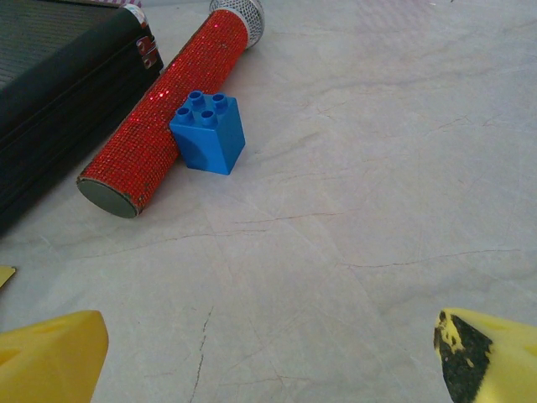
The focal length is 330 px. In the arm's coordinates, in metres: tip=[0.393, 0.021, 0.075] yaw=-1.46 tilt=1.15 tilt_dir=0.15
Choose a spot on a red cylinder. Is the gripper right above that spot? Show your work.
Red cylinder: pixel (122, 178)
Spot straight below the gripper: (283, 376)
Offset right in the picture ≈ -0.083 m
Offset up in the picture ≈ 0.094 m
Picture right, in the arm's axes = (cos(yaw), sin(yaw)) = (cos(-1.46), sin(-1.46)) = (0.111, -0.994)
Picture up, in the arm's axes = (-sin(yaw), cos(yaw)) = (0.994, 0.111)
Move = offset right × picture right + offset up × picture up = -0.083 × (0.111, -0.994) + 0.094 × (0.994, 0.111) = (0.084, 0.093) m
Goal = tip + move = (0.393, 0.021) + (0.084, 0.093) = (0.477, 0.114) m
Length of the move = √(0.084² + 0.093²) = 0.125 m
Lined up (within 0.02 m)? 0.125 ≥ 0.02, so no
